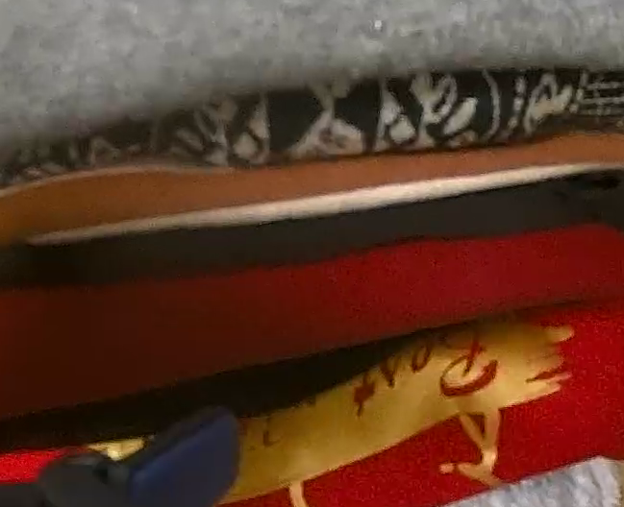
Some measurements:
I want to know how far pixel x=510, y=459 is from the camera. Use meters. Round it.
Approx. 0.29 meters.
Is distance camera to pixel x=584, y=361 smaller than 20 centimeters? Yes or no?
No.
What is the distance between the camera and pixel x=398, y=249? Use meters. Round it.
Approx. 0.22 meters.
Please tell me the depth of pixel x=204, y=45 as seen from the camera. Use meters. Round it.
Approx. 0.17 meters.
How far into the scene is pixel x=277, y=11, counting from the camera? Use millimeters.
Approx. 174 millimeters.
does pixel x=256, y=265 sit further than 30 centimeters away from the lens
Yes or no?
No.
